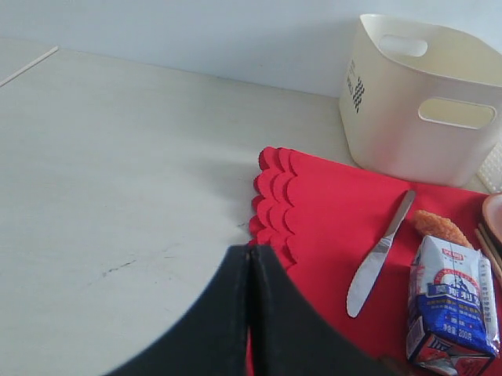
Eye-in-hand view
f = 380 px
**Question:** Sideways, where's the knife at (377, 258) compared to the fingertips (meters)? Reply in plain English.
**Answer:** Something like 0.118 meters to the right.

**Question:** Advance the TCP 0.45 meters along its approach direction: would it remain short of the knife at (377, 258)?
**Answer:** nope

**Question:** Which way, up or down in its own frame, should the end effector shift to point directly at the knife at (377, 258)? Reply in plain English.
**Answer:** Move down.

